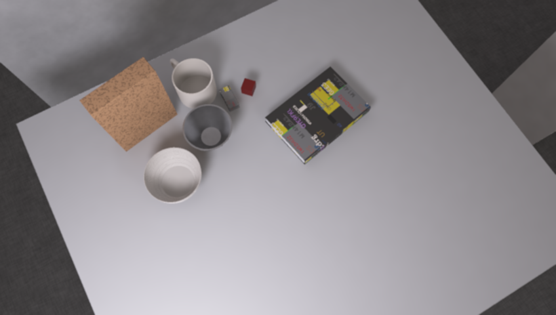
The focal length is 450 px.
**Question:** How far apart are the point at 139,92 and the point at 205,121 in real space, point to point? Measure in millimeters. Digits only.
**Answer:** 187

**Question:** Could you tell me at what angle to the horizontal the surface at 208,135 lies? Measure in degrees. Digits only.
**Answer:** 0

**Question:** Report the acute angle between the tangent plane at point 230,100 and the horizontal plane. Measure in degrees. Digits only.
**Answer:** 0

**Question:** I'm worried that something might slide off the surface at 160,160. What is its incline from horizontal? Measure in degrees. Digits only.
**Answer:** 68

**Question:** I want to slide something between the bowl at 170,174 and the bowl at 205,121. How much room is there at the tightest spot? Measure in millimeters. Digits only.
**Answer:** 13

